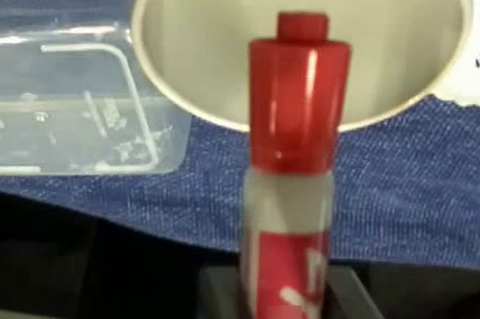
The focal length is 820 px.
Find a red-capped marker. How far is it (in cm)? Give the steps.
Location: (295, 59)
Edge pixels: (243, 217), (330, 225)
Apparent size = √((330 − 243)² + (225 − 217)²) = 87 px
Physical size ≈ 1.6 cm
Distance = focal length × physical size / apparent size = 820 × 1.6 / 87 = 15.1 cm
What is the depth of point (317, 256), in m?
0.16
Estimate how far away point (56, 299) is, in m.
2.63
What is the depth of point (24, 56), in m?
0.34
